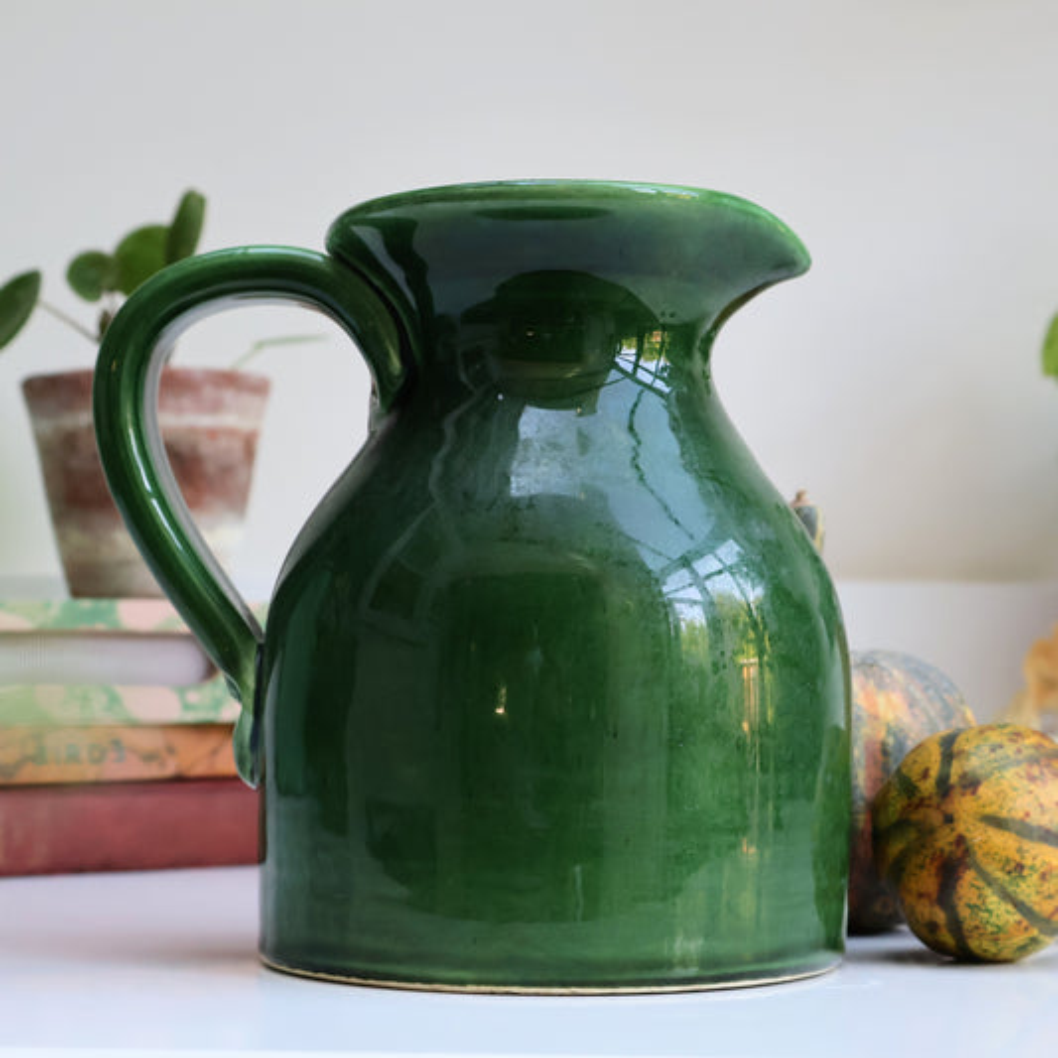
How far apart, point to point, are the green glazed jug at (525, 604) and the jug base at (556, 989), in meters? Tell me briefly.
Somewhere around 0.090 m.
which is bigger between the jug spout at (566, 264) and the jug base at (556, 989)
Tell me briefly.
The jug base.
I'm curious how long the jug handle at (149, 457) is. (in meters) Tell me briefly.
It's about 0.135 m long.
